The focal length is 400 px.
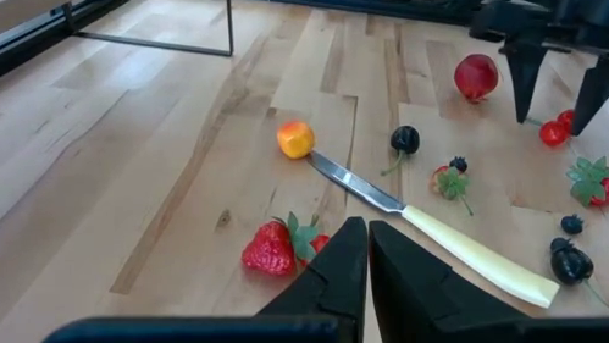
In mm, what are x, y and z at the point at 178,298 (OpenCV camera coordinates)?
(-72, 73, 234)

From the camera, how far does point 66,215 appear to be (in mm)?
279

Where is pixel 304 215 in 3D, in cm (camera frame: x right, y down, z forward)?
(0.1, 3.2, 28.9)

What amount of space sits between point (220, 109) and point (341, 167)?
5.61 inches

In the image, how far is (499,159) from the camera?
0.352m

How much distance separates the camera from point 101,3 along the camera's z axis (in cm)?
55.7

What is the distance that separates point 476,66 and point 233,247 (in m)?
0.324

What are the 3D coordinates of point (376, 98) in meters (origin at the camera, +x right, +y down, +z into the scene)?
(0.079, -0.080, 0.424)

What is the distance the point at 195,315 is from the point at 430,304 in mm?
193

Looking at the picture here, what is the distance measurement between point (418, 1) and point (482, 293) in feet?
2.206

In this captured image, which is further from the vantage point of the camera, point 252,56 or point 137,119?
point 252,56

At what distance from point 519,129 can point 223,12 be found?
1.445 ft

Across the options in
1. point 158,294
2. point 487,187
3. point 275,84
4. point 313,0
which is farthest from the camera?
point 313,0

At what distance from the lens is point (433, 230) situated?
0.893ft

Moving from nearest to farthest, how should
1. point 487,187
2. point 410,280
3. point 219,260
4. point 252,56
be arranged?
point 410,280 → point 219,260 → point 487,187 → point 252,56

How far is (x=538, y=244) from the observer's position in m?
0.276

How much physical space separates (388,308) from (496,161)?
0.314 metres

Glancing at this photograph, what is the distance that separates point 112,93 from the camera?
0.402m

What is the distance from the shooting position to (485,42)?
0.571 meters

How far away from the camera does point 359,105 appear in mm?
411

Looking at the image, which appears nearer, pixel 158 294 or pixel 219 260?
pixel 158 294

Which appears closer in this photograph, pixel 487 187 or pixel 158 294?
pixel 158 294

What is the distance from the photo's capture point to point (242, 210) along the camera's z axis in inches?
11.38
